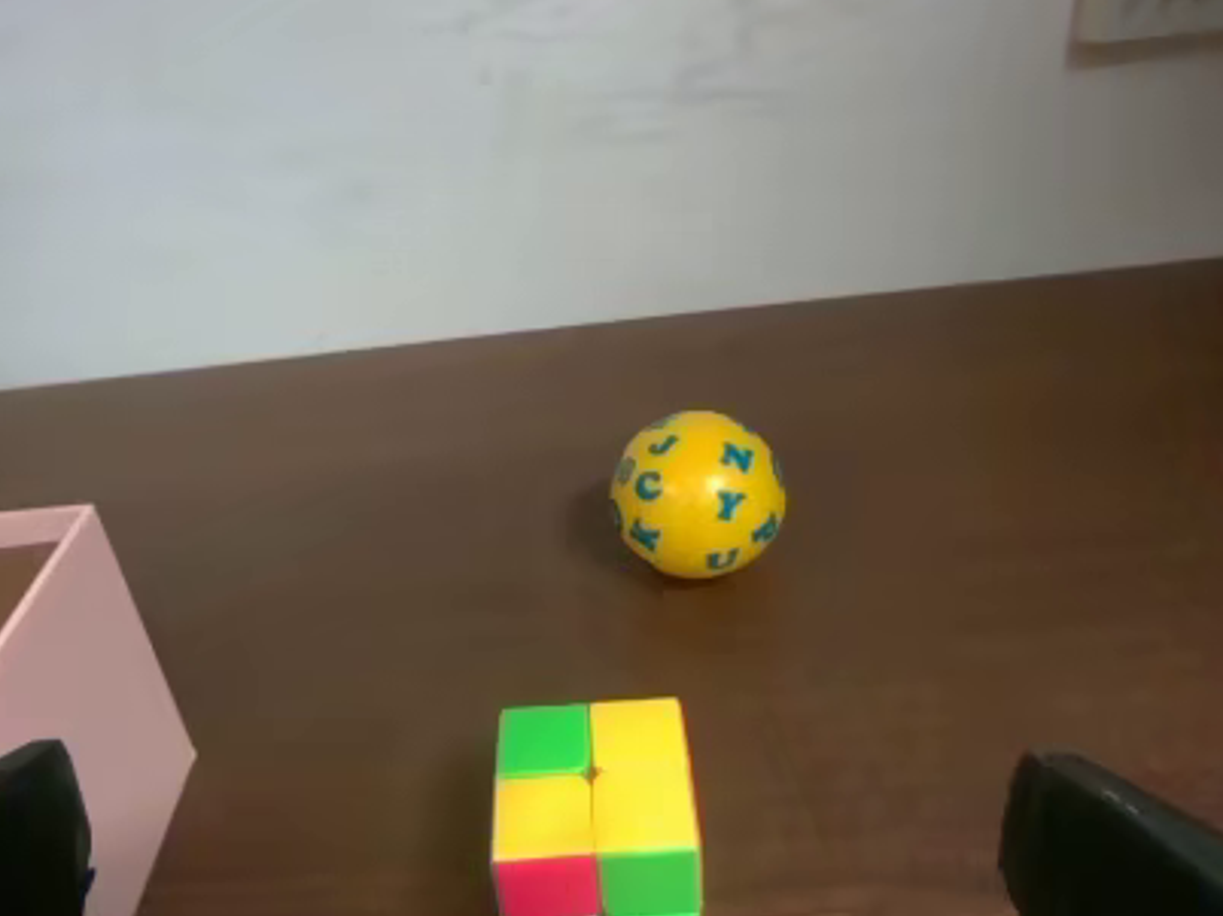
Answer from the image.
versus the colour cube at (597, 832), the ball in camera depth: farther
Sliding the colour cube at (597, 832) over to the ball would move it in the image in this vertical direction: up.
